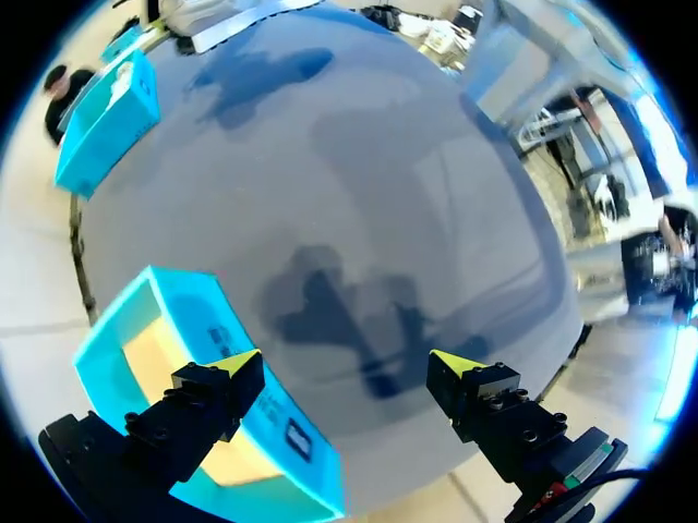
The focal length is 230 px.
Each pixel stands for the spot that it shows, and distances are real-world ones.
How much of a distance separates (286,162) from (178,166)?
216 millimetres

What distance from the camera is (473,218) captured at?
34.8 centimetres

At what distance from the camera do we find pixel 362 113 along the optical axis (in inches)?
13.58

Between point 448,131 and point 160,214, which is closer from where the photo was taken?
point 160,214

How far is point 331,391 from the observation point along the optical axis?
0.308 meters

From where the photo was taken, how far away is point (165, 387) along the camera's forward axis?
0.272m

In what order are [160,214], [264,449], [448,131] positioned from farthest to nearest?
[448,131], [160,214], [264,449]

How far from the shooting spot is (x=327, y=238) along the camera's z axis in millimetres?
324

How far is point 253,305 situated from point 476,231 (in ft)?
1.226

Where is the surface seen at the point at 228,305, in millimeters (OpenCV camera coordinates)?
(-171, 56, 299)

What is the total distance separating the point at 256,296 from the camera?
1.012 feet

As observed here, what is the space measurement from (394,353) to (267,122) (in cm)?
43.5

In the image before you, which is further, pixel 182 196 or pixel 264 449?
pixel 182 196

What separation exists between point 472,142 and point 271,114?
0.388 metres

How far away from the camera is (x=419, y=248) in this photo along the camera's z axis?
335 millimetres

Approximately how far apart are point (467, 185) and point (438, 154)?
0.075 meters

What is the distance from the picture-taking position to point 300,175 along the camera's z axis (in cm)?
32.7

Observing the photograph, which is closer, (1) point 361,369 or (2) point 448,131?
(1) point 361,369

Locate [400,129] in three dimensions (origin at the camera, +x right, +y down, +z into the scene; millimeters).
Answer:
(95, -244, 349)

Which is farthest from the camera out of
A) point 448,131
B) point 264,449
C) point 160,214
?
point 448,131

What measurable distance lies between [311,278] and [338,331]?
8.4 centimetres

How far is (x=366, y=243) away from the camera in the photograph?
328 millimetres

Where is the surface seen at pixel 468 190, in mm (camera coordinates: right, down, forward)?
(214, -136, 351)
